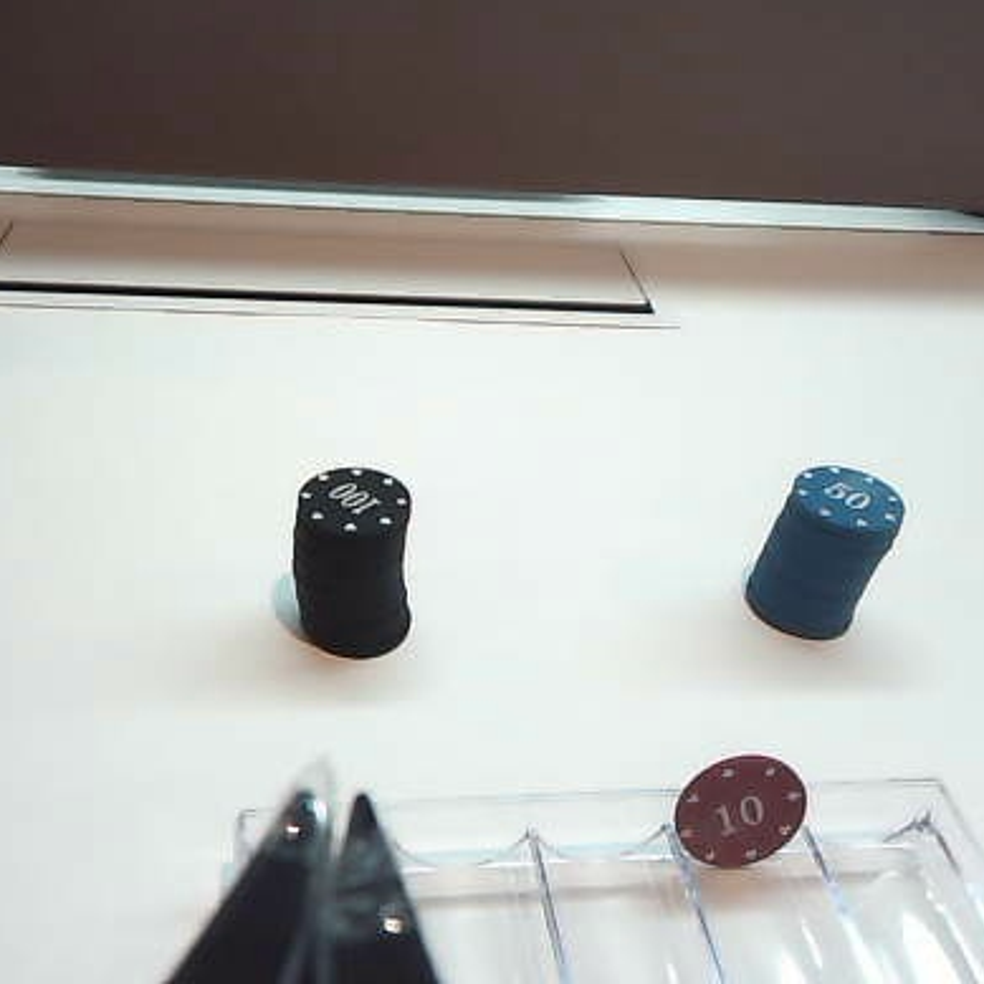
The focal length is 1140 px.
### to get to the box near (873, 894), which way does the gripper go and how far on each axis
right: 5 in; down: 8 in; forward: 6 in

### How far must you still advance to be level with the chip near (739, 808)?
6 in

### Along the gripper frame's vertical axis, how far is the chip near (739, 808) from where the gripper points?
down: 7 in

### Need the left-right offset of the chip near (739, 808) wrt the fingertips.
right: 4 in

